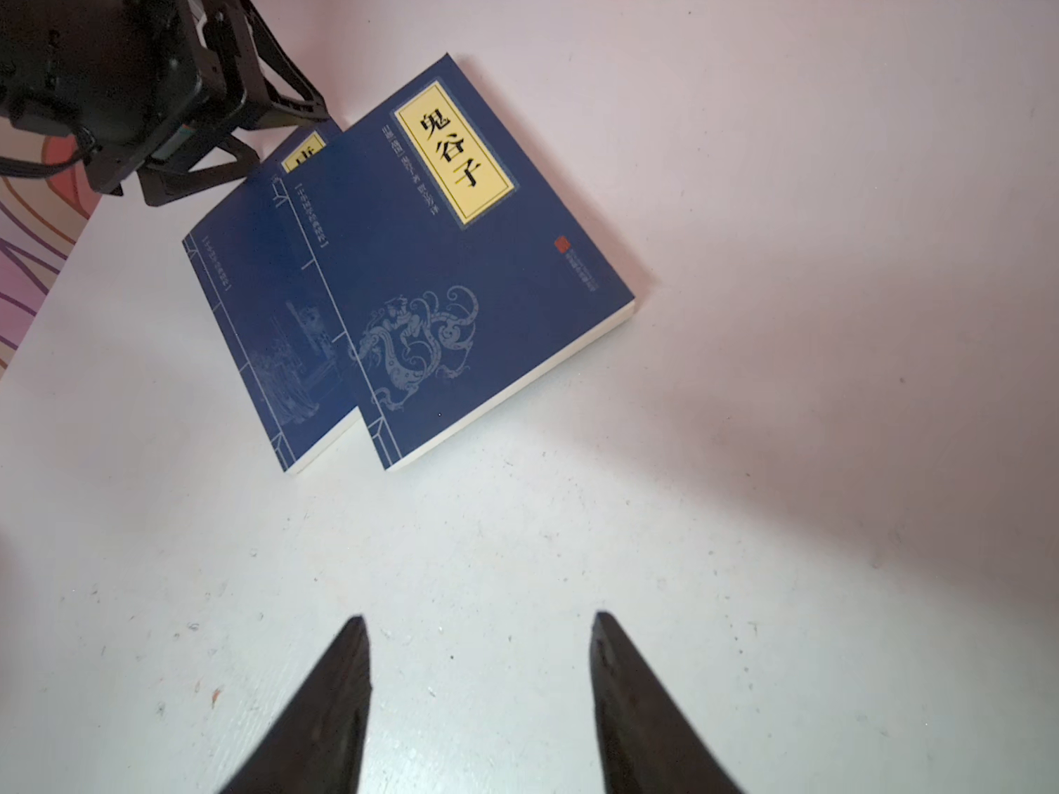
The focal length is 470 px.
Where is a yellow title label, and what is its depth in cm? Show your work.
Pixel: (474, 183)
Edge pixels: (429, 168), (477, 134)
Apparent size = √((477 − 429)² + (168 − 134)²) = 59 px
True size ≈ 3.1 cm
Depth = focal length × true size ÷ apparent size = 470 × 3.1 ÷ 59 = 24.7 cm
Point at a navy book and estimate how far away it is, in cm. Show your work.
Pixel: (249, 254)
Edge pixels: (259, 165), (285, 469)
Apparent size = √((285 − 259)² + (469 − 165)²) = 305 px
True size ≈ 18.7 cm
Depth = focal length × true size ÷ apparent size = 470 × 18.7 ÷ 305 = 28.8 cm
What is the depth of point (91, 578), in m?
0.273
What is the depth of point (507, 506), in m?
0.212
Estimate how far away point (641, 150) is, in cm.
24.3
